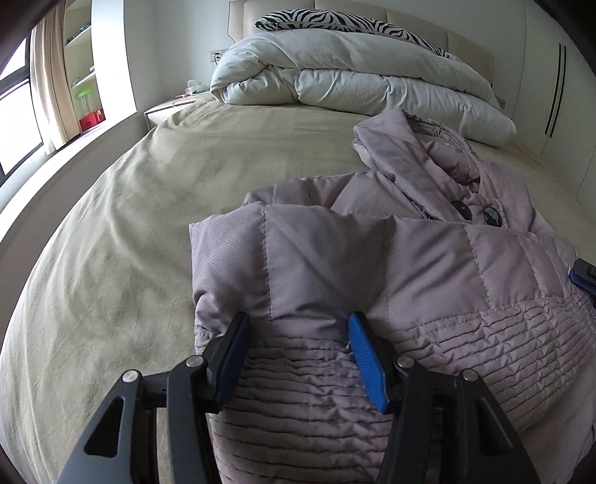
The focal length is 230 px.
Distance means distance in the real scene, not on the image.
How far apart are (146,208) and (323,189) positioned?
0.618 ft

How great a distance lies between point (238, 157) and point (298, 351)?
268 millimetres

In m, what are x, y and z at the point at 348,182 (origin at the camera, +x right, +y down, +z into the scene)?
(0.048, -0.057, 0.212)

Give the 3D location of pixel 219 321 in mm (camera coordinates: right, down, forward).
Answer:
(-41, 42, 112)

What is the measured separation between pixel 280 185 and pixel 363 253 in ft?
0.34

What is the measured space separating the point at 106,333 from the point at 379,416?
185mm

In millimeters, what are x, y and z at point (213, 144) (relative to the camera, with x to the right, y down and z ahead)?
(-138, -162, 338)

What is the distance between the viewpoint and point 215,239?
0.412 feet

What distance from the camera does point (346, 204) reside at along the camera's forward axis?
185 mm

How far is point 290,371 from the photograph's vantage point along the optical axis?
10.1 cm

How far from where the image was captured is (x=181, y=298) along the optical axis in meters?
0.14

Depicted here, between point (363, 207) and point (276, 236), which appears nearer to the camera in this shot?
point (276, 236)

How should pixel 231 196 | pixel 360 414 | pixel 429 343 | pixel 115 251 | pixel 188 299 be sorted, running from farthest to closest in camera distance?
pixel 231 196 → pixel 115 251 → pixel 188 299 → pixel 429 343 → pixel 360 414

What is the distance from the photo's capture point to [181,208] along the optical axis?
215 millimetres

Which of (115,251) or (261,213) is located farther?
(115,251)

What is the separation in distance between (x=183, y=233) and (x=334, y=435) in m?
0.19

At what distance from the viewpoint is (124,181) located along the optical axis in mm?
263

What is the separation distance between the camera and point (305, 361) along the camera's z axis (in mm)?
105

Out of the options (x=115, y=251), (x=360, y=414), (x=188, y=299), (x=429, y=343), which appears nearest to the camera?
(x=360, y=414)

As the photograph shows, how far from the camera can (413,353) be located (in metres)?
0.10

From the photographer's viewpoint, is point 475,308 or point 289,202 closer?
point 475,308

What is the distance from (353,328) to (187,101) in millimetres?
1480

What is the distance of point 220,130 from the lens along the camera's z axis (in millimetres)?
387
